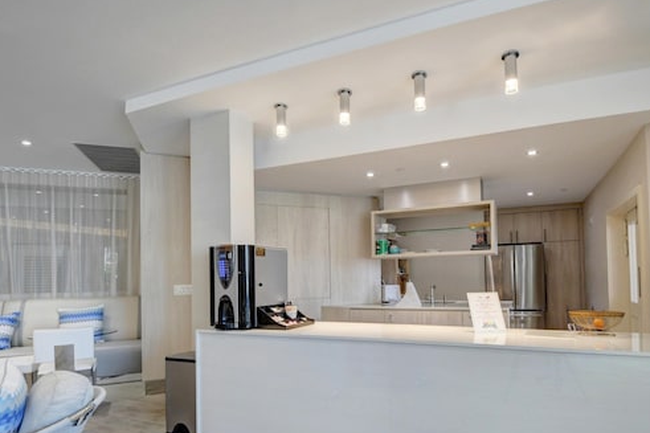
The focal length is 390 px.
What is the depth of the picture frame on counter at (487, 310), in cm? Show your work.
Opposite edges: (486, 292), (486, 333)
Physical size ≈ 26.3 cm
Size in the image = 333 − 292 = 41 px
Distance from the camera = focal length × physical size / size in the image = 390 × 26.3 / 41 = 250.2 cm
